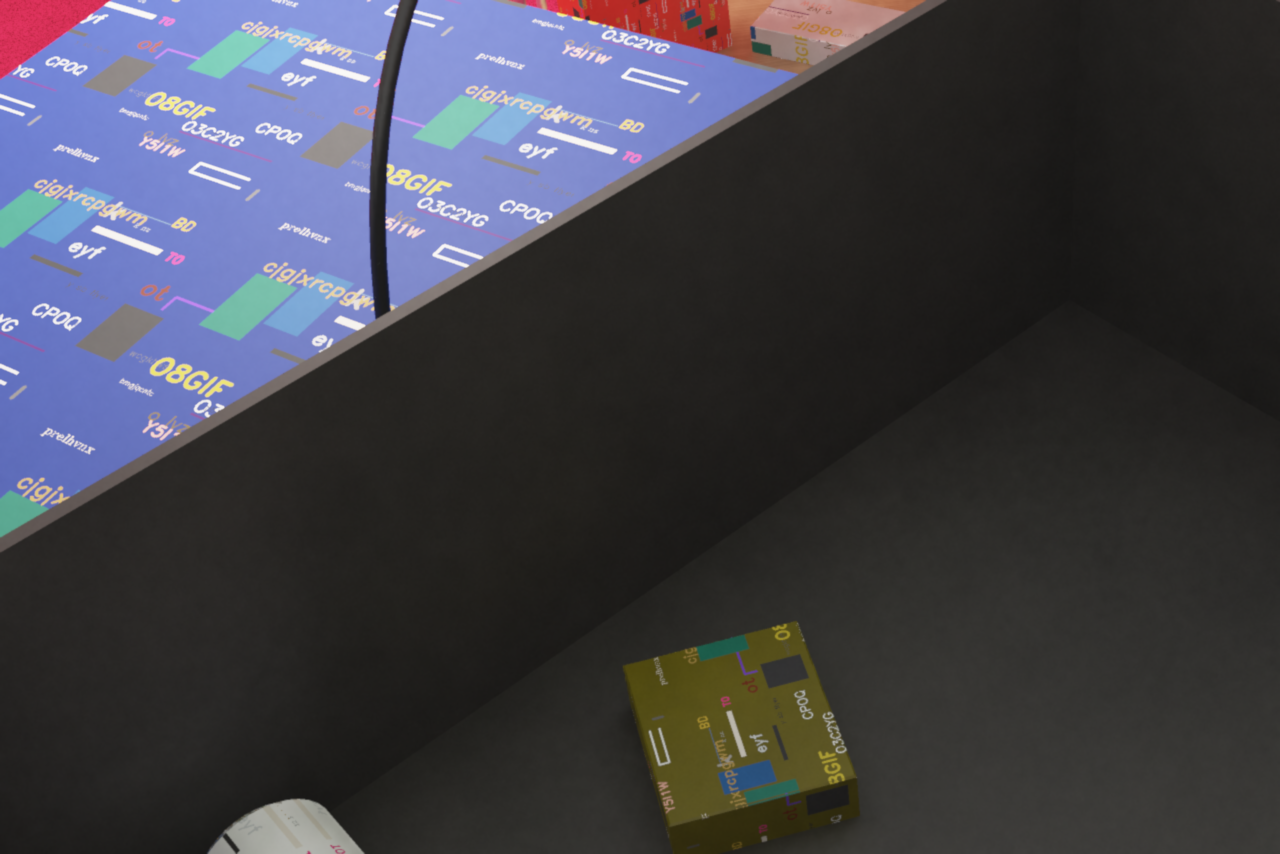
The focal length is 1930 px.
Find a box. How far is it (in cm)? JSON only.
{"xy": [741, 742], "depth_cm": 77.9}
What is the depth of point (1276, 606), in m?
0.830
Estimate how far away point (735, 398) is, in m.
0.851
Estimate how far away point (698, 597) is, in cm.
87.5
